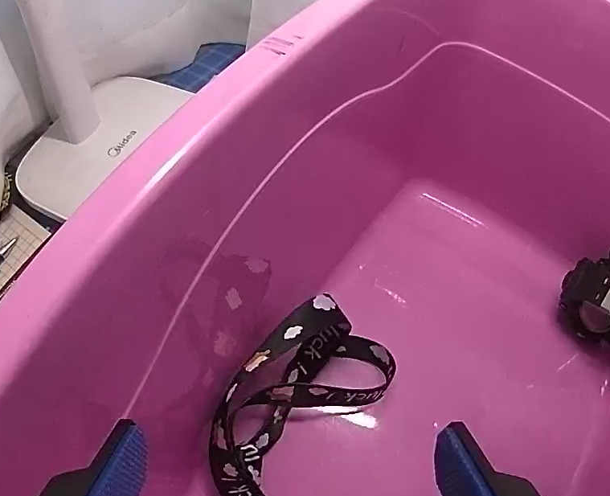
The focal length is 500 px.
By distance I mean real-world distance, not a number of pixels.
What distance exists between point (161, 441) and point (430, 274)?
199mm

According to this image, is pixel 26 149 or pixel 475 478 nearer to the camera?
pixel 475 478

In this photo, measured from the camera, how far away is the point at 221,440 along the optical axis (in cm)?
21.1

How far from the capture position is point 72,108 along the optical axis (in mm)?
303

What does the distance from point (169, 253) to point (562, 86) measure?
0.751ft

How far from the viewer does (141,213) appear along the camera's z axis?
10.7 cm

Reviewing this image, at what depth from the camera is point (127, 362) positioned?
12.8 centimetres

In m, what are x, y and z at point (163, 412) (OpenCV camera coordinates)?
(-0.051, 0.058, 0.164)

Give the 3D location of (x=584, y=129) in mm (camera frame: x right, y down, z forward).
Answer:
(160, -71, 244)

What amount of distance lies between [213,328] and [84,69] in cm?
24.2

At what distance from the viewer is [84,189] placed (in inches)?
12.27

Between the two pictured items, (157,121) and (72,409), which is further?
(157,121)

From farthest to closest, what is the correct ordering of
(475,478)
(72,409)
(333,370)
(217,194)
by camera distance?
(333,370), (217,194), (72,409), (475,478)

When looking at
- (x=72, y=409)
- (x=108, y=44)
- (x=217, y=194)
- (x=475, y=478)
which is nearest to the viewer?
(x=475, y=478)

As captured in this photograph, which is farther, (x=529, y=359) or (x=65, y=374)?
(x=529, y=359)

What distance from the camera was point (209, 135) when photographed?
0.388 ft

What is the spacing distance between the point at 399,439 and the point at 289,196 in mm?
155

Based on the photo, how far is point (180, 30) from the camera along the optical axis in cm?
35.4

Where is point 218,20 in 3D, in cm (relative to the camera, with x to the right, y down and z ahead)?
(-7.1, -19.4, 38.0)

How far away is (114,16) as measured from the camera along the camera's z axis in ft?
0.953

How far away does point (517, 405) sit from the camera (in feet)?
0.878

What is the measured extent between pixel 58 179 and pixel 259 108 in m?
0.242

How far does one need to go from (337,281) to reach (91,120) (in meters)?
0.210
